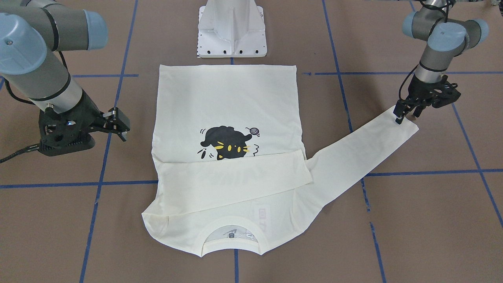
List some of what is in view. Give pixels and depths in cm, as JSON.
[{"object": "cream long-sleeve cat shirt", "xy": [232, 166], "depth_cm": 84.1}]
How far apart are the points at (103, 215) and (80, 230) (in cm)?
6.7
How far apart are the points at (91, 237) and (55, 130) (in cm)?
35.1
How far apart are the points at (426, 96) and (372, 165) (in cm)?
26.1
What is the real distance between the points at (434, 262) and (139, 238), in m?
0.824
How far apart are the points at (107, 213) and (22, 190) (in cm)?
25.8
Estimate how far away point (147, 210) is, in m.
0.764
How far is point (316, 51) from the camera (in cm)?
106.8
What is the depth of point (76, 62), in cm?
99.1
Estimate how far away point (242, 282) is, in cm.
72.0
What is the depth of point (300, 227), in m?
0.775
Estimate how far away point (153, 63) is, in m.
1.009
